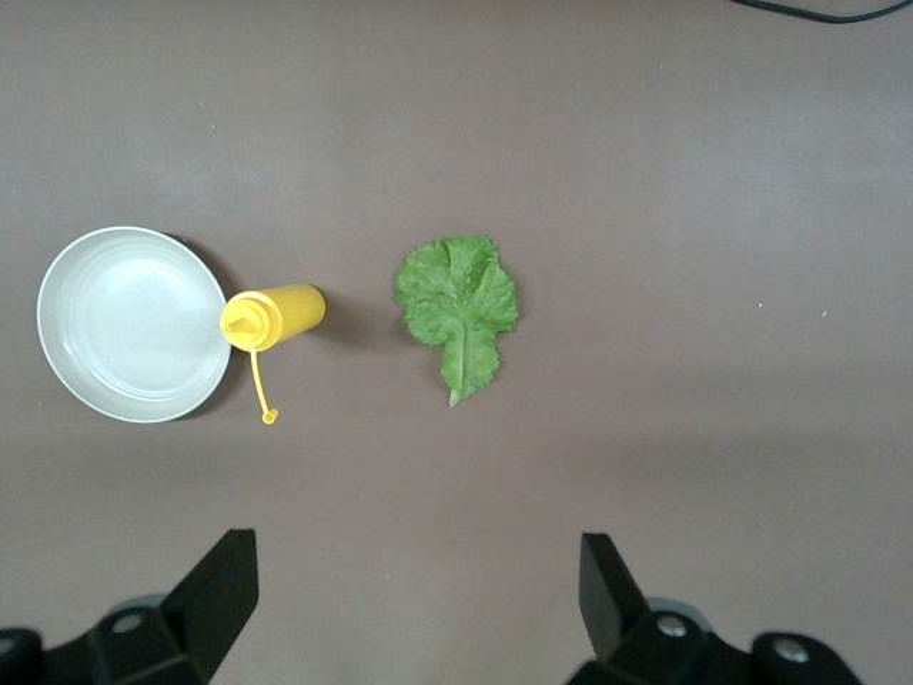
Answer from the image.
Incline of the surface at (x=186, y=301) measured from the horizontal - 3 deg
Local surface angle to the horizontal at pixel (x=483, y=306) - 5 deg
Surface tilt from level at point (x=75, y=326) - 18 deg
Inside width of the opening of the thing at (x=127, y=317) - 18.4 centimetres
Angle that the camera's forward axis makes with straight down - 10 deg
